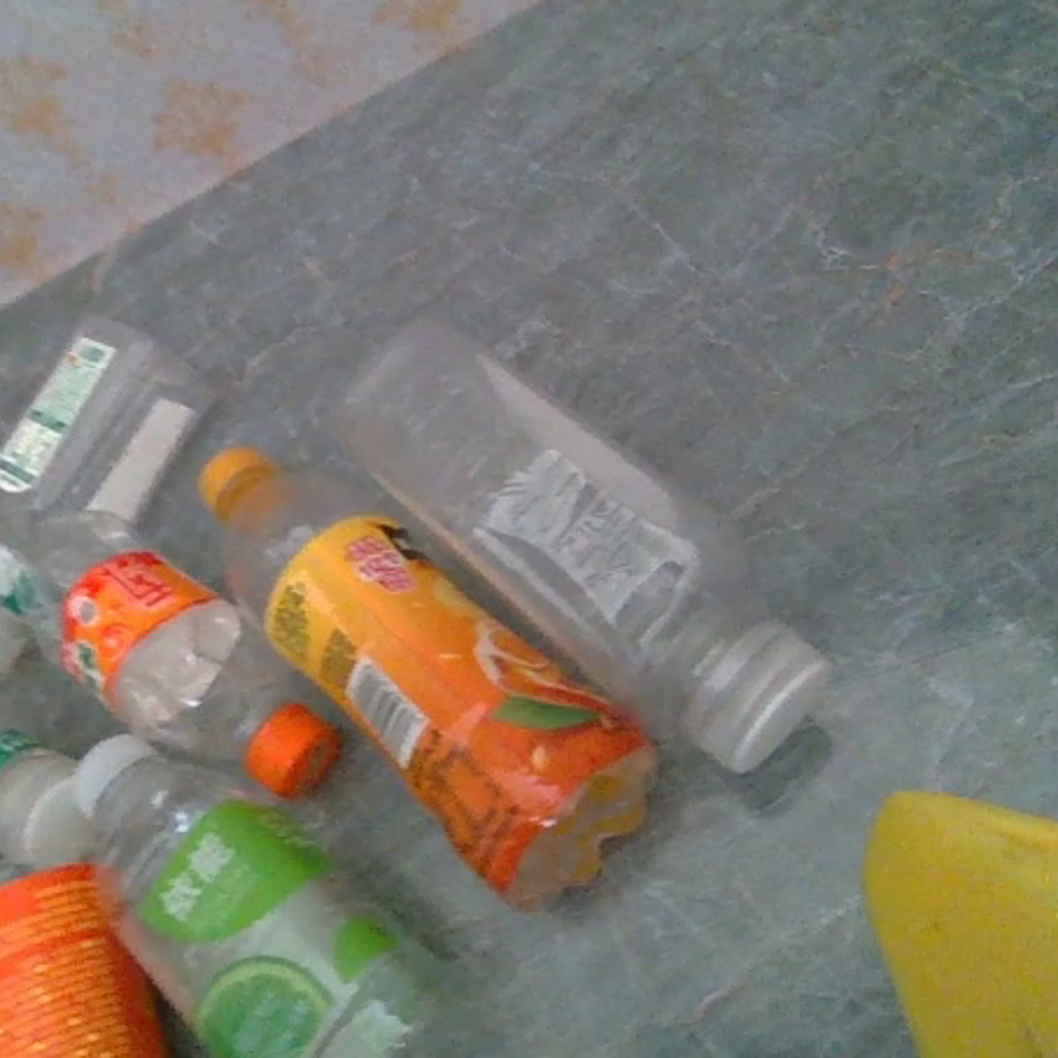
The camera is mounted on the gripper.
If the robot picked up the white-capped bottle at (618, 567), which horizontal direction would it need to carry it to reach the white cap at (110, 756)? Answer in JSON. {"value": "left"}
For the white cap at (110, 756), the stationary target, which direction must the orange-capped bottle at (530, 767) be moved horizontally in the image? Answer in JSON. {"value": "left"}
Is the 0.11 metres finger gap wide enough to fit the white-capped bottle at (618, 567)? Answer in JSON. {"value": true}
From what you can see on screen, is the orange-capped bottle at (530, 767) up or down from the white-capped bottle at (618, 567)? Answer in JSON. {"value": "down"}
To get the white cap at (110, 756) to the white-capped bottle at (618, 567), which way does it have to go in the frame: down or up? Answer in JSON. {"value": "up"}
